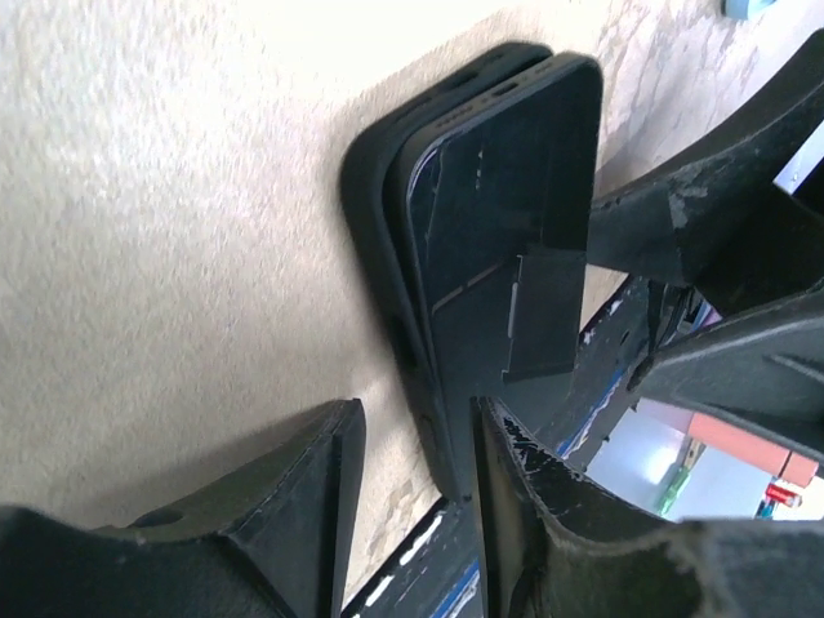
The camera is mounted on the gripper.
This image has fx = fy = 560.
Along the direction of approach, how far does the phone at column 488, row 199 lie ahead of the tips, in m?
0.029 m ahead.
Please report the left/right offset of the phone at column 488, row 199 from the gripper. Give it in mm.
Probably 18 mm right.
